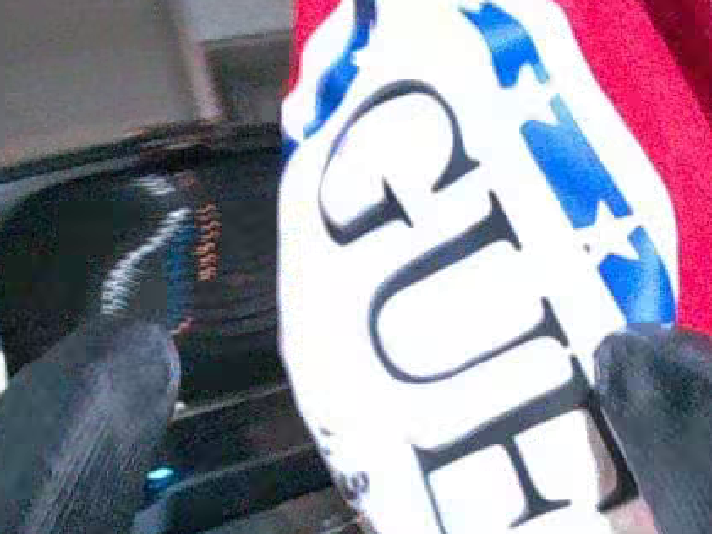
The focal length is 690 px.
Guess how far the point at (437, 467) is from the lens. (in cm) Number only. 12.5
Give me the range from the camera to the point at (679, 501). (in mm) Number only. 84
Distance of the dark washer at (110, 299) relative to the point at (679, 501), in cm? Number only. 65.6
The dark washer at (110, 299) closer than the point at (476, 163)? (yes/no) no
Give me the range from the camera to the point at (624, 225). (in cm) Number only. 12.2
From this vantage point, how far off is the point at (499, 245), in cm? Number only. 12.5
